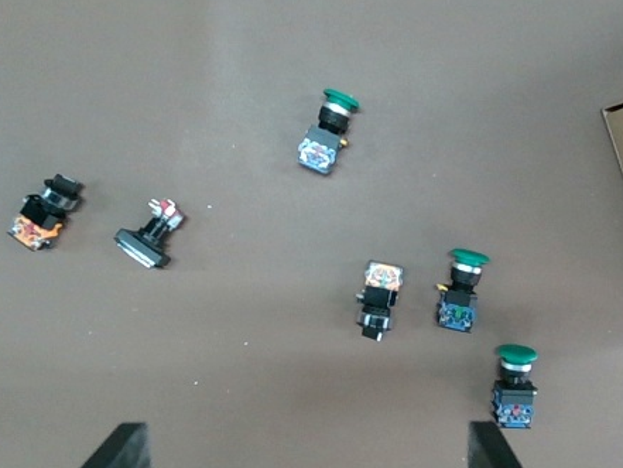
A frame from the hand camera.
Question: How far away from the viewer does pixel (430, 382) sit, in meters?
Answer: Looks like 0.552 meters.

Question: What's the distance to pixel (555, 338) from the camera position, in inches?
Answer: Estimated at 21.2 inches.

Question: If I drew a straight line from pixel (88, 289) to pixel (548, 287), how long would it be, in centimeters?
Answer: Best guess: 47.1 centimeters.

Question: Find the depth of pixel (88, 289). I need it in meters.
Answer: 0.576 meters, roughly.

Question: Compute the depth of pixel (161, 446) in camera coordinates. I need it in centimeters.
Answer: Close to 57.8 centimeters.

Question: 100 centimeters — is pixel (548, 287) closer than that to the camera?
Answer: Yes

